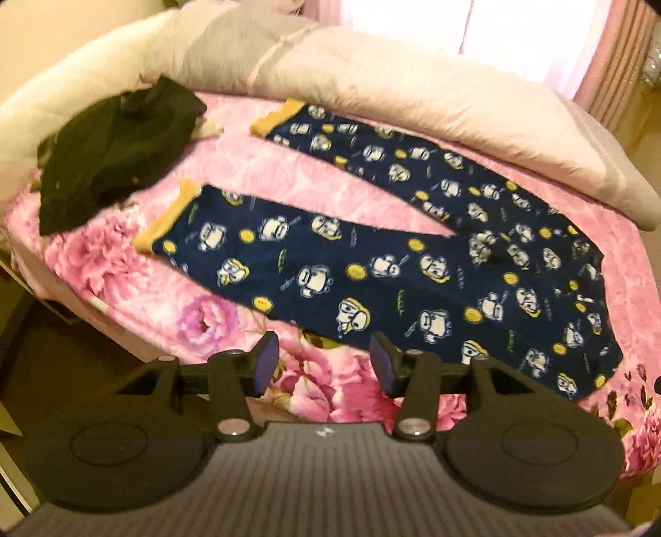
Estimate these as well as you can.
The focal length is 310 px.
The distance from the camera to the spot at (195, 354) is 40.3 centimeters.
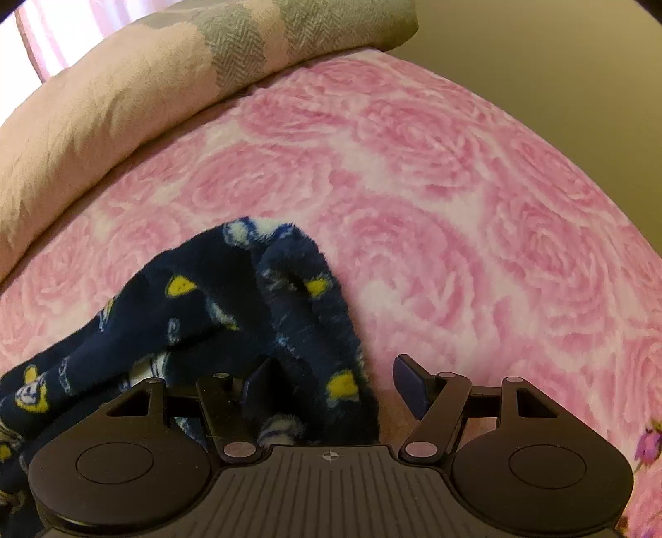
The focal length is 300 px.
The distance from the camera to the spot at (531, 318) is 16.7 centimeters.
